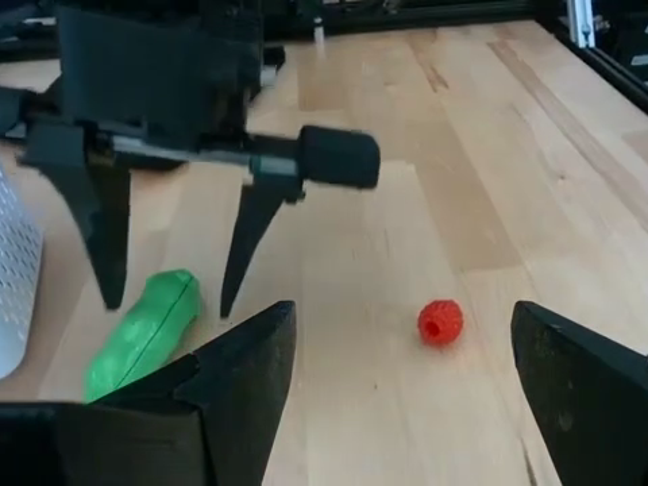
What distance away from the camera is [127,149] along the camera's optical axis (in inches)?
8.48

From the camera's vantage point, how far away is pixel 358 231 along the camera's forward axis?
12.03 inches

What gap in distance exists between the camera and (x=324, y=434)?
8.10 inches

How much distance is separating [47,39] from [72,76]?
56.8 cm

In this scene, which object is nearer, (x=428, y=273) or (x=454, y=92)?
(x=428, y=273)

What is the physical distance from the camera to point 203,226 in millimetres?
325

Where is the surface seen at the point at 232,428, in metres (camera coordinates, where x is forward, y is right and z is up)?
(0.071, -0.014, -0.030)

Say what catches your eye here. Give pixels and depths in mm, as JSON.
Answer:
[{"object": "berry", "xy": [440, 321], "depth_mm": 224}]

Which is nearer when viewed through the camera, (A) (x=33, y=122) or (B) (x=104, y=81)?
(B) (x=104, y=81)

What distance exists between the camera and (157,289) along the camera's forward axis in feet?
0.817

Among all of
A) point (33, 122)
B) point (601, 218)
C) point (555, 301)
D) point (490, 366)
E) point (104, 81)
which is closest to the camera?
point (104, 81)

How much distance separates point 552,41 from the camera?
0.520 metres

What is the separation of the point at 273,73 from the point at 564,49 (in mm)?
350

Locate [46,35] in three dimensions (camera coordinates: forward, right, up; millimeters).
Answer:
(609, -362, 272)

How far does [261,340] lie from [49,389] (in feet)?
0.695

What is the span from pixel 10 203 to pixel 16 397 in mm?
121

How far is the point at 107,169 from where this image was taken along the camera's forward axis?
21.2 centimetres

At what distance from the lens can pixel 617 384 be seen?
6.4 centimetres
